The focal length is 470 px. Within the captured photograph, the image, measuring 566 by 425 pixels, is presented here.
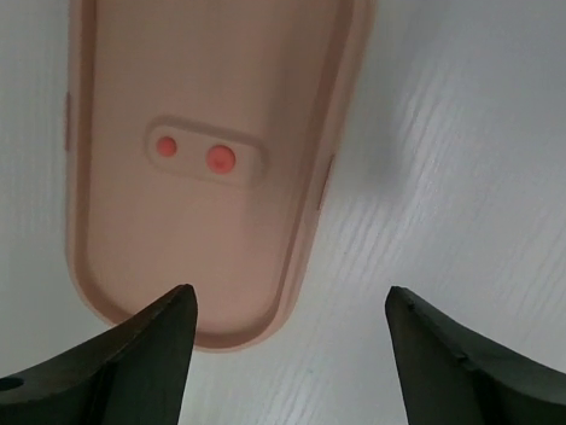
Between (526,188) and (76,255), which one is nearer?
(526,188)

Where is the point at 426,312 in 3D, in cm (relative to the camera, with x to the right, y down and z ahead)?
(3.6, 2.5, 11.7)

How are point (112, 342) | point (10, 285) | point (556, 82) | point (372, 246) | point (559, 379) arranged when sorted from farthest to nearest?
1. point (10, 285)
2. point (372, 246)
3. point (556, 82)
4. point (112, 342)
5. point (559, 379)

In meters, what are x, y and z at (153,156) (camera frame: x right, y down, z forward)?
(-0.052, -0.022, 0.192)

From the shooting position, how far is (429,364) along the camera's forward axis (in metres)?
0.105

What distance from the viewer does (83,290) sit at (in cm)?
21.4

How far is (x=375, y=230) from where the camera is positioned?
0.645 ft

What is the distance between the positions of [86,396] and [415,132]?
14.7cm

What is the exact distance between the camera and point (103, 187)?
20.0cm

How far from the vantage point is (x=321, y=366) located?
22.7cm

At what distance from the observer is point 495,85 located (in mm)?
171

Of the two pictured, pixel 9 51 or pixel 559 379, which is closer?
pixel 559 379

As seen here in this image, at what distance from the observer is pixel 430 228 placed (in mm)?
194

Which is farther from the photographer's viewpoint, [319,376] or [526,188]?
[319,376]

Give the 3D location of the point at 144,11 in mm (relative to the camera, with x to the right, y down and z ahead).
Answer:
(-49, -71, 172)

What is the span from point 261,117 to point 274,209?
0.124 feet

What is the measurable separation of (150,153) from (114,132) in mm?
16

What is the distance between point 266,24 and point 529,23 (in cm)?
9.2

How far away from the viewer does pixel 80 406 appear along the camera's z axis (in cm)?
7.0

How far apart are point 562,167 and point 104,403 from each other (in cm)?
17.9

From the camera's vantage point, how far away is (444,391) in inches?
3.70

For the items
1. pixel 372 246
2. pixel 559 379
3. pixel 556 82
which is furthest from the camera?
pixel 372 246

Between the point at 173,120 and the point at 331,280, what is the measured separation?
94mm
